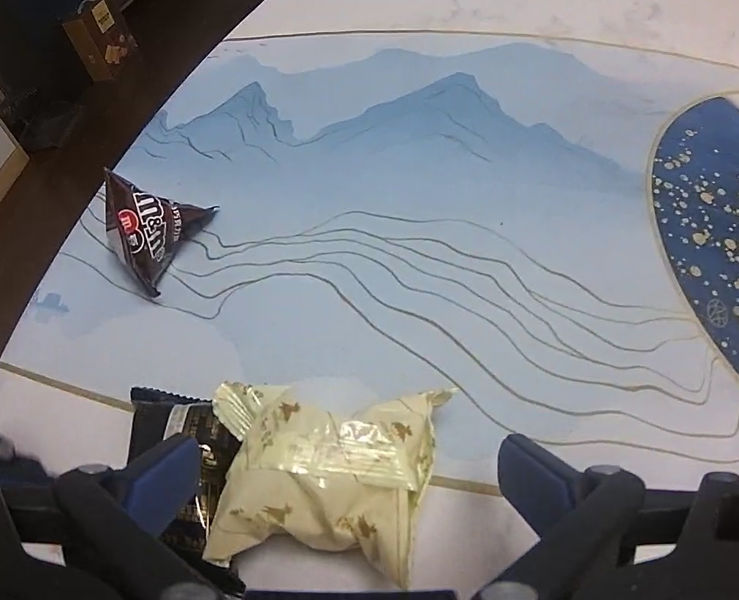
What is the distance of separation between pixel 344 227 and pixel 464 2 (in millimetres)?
231

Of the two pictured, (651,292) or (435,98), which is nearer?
(651,292)

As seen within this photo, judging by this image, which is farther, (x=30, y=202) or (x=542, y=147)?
(x=30, y=202)

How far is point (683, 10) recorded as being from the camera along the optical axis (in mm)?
327

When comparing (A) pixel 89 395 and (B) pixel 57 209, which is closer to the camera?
(A) pixel 89 395

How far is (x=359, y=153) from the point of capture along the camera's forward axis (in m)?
0.279

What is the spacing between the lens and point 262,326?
229 mm

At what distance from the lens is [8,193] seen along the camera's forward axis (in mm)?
1627

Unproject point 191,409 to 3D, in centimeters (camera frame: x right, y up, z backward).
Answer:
(-6.3, -3.9, -18.4)

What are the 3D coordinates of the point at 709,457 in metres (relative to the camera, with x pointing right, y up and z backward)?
(0.124, -0.056, -0.165)

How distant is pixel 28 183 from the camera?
162.5cm

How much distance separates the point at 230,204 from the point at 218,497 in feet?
0.521

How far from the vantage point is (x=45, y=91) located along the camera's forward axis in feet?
5.771

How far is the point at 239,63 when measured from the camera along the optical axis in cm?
35.7

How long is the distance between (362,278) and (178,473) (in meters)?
0.136

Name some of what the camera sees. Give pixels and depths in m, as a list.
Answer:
- triangle bag (150, 233): 0.235 m
- pale pack (327, 474): 0.145 m

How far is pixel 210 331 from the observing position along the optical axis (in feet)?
0.760

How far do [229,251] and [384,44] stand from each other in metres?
0.186
